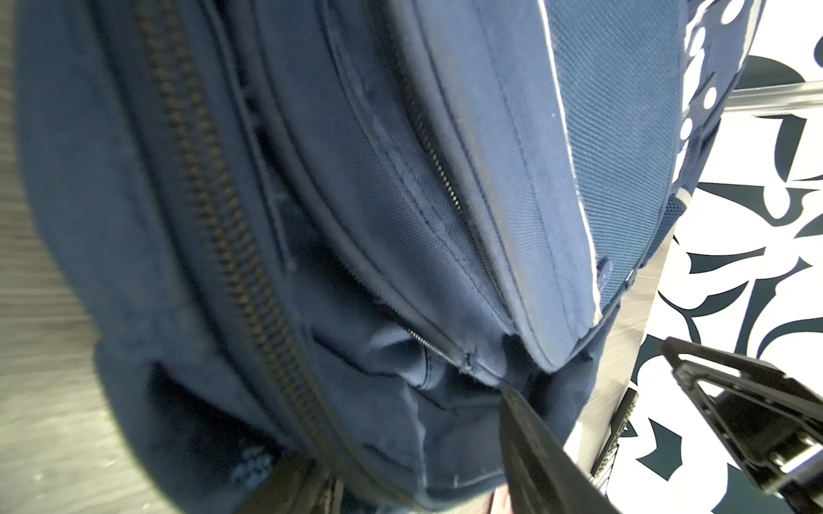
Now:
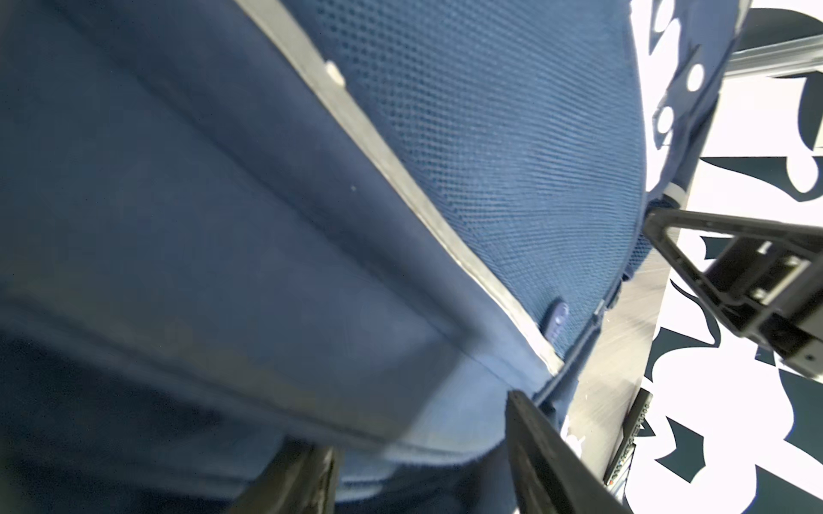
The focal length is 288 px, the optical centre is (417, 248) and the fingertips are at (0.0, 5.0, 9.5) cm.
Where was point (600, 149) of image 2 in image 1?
[652, 136]
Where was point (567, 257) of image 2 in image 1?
[616, 224]
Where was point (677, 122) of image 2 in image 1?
[693, 133]
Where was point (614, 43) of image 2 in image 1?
[672, 56]
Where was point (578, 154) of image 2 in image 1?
[639, 137]
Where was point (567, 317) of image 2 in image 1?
[608, 273]
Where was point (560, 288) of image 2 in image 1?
[608, 249]
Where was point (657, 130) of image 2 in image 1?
[680, 136]
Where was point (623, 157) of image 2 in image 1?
[664, 147]
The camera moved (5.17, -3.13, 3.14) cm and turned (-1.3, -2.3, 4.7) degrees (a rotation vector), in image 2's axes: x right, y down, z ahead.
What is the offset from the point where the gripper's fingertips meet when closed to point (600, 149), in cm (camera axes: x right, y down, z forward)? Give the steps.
Match in image 1: (652, 136)
Lens distortion: small
Corrected for the turn = (652, 136) rotated by (1.3, 2.3, -4.7) degrees = (664, 104)
Disparity in x = 664 - 600 = 64 px
Pixels from centre = 664 - 417 = 247 px
Depth = (focal length * move right - pixels from centre * move ahead) / disparity = (288 * 5.17 - 247 * 3.14) / 64 = (1488.96 - 775.58) / 64 = 713.38 / 64 = 11.1 cm
Right of the camera: about 7.0 cm
Down from the camera: about -3.6 cm
From the fingertips = (right, down, depth) - fingertips = (7.0, -3.6, 11.1) - (0.0, 5.0, 9.5) = (7.0, -8.6, 1.6) cm
Is that point where the fingertips would close? no
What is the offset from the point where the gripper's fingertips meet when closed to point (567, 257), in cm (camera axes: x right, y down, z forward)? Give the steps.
Match in image 1: (616, 224)
Lens distortion: small
Corrected for the turn = (616, 224) rotated by (1.3, 2.3, -4.7) degrees = (631, 199)
Disparity in x = 631 - 567 = 64 px
Pixels from centre = 631 - 417 = 214 px
Depth = (focal length * move right - pixels from centre * move ahead) / disparity = (288 * 5.17 - 214 * 3.14) / 64 = (1488.96 - 671.96) / 64 = 817 / 64 = 12.8 cm
Right of the camera = (x - centre x) * depth / focal length = (567 - 417) * 12.8 / 288 = 6.7 cm
Down from the camera = (y - centre y) * depth / focal length = (257 - 248) * 12.8 / 288 = 0.4 cm
From the fingertips = (right, down, depth) - fingertips = (6.7, 0.4, 12.8) - (0.0, 5.0, 9.5) = (6.7, -4.6, 3.3) cm
Is that point where the fingertips would close? no
